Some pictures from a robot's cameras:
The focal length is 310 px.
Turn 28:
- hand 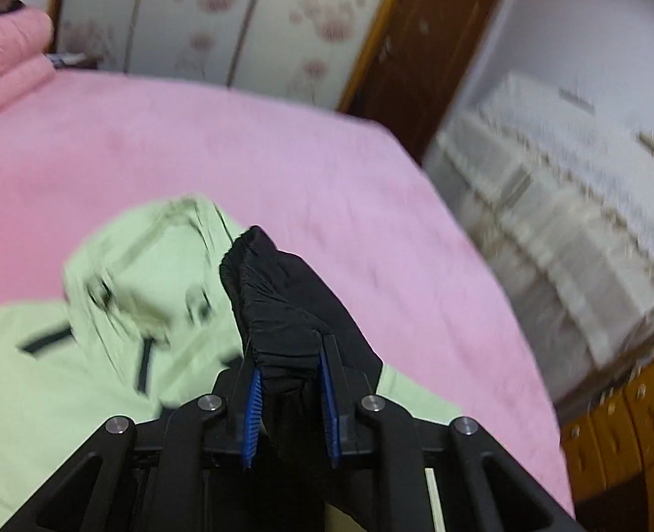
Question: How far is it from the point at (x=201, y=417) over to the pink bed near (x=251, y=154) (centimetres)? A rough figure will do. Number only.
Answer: 79

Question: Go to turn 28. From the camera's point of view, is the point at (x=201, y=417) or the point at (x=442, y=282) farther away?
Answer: point at (x=442, y=282)

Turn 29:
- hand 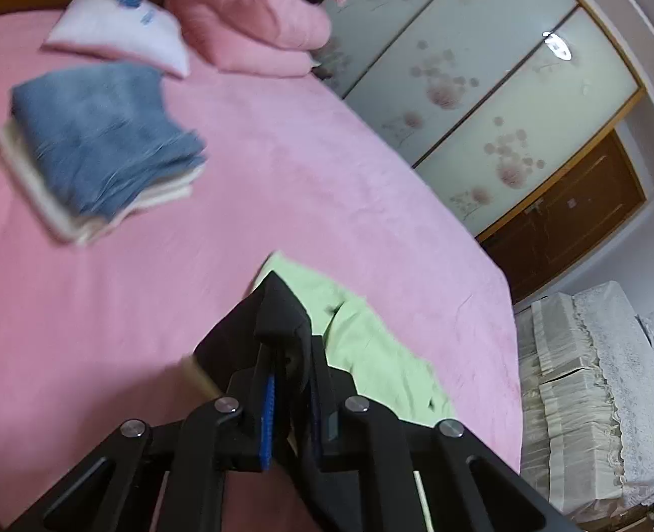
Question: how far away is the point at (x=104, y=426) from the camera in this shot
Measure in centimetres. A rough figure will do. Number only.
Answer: 25

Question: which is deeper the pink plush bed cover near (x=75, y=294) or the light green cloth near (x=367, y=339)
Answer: light green cloth

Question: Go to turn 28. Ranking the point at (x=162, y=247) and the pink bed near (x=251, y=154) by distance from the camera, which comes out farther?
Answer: pink bed near (x=251, y=154)

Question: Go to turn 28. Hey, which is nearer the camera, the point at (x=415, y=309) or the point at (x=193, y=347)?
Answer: point at (x=193, y=347)

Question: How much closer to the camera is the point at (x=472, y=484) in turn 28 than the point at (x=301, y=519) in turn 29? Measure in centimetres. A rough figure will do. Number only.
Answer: 27

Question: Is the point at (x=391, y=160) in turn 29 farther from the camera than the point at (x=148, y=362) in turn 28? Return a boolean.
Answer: true

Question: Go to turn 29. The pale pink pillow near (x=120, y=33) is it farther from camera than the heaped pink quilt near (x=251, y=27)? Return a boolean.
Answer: false

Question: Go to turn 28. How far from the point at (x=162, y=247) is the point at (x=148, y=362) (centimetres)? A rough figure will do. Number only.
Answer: 18

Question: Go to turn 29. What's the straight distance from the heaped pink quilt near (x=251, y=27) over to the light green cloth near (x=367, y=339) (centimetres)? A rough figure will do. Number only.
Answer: 123

